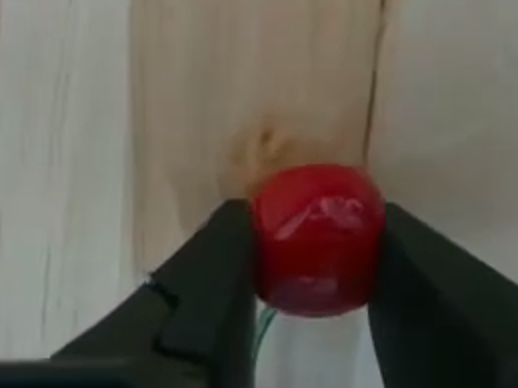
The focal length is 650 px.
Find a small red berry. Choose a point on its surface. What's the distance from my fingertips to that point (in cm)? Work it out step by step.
Where the fingertips would meet: at (307, 229), depth ≈ 11.0 cm
Small red berry: at (319, 203), depth ≈ 9.4 cm
Ahead = object depth - fingertip depth = 9.4 - 11.0 = -1.6 cm
Right of the fingertips ≈ 0.0 cm
Down from the fingertips ≈ -0.6 cm
Total distance = √(ahead² + right² + down²) = √((-1.6)² + 0.0² + (-0.6)²) = 1.7 cm
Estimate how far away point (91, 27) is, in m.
0.103
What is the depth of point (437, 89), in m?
0.108
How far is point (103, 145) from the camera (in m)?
0.108
